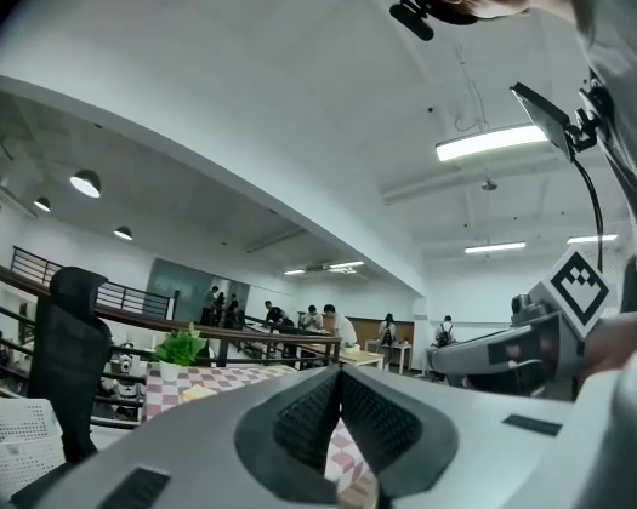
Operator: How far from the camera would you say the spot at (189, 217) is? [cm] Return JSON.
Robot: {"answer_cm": 522}
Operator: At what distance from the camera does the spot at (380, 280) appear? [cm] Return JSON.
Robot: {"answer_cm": 567}
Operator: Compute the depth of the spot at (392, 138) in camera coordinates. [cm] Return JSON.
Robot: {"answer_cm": 231}
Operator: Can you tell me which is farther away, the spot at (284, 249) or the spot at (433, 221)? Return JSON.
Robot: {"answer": "spot at (284, 249)"}
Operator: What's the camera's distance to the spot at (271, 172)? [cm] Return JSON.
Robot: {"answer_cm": 162}
